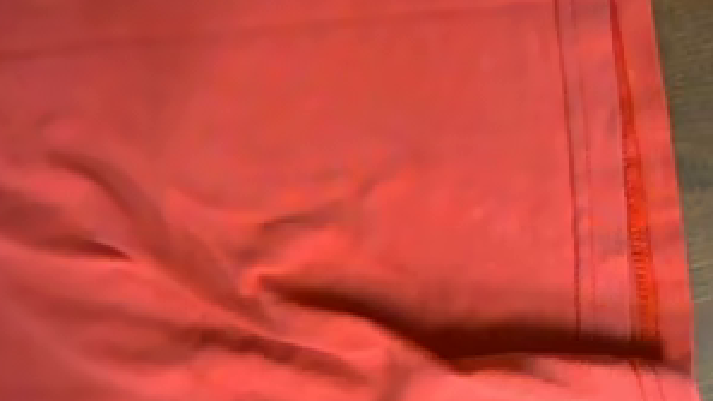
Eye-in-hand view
Operator: Depth of point (186, 46) from the viewer (cm)? Roughly is fine. Digits only.
Robot: 31
Operator: So how far away from us is point (291, 94) in this picture (cm)? Roughly is fine. Digits only.
Robot: 30
Operator: Tell me the distance from the viewpoint to point (706, 373). Answer in cm. Roughly is fine. Digits only.
Robot: 27
Operator: what depth is point (243, 133) at
Answer in cm. Roughly is fine. Digits only.
Robot: 30
Operator: Tell me the distance between the camera and point (682, 272). Answer in cm. Roughly is fine. Digits only.
Robot: 26
Operator: Measure point (174, 318) to point (706, 373), straight line. Answer in cm. Roughly is fine. Digits only.
Robot: 20
